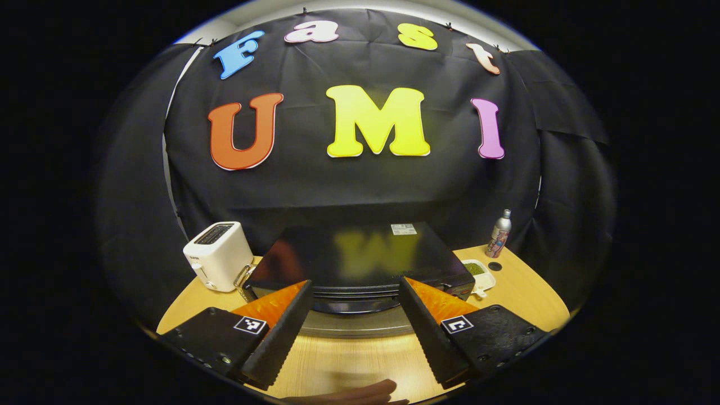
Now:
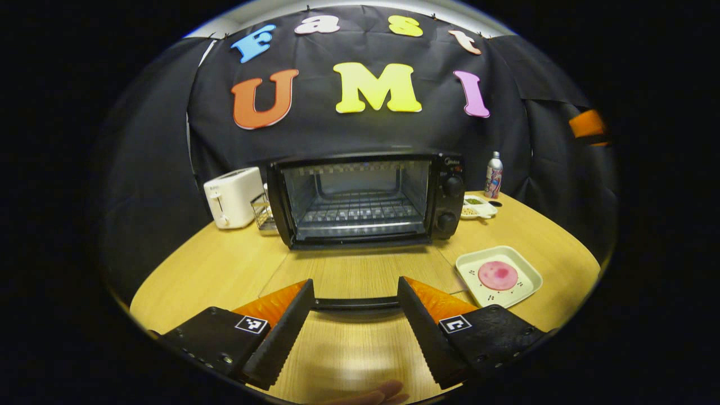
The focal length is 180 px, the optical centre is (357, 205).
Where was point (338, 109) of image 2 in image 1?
[330, 152]
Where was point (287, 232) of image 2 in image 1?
hidden
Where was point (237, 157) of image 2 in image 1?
[218, 202]
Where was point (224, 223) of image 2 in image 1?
[211, 287]
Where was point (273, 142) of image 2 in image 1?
[255, 189]
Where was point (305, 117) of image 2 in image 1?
[290, 161]
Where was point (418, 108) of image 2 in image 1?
[426, 150]
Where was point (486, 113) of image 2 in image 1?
[501, 154]
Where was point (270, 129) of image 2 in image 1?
[251, 173]
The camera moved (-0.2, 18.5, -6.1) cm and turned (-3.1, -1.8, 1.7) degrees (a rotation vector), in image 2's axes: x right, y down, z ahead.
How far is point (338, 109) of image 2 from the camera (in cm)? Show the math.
Match in image 1: (330, 152)
Lens distortion: too large to triangulate
Depth ~ 54.9 cm
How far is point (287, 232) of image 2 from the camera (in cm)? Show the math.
Match in image 1: hidden, so can't triangulate
Depth ~ 30.7 cm
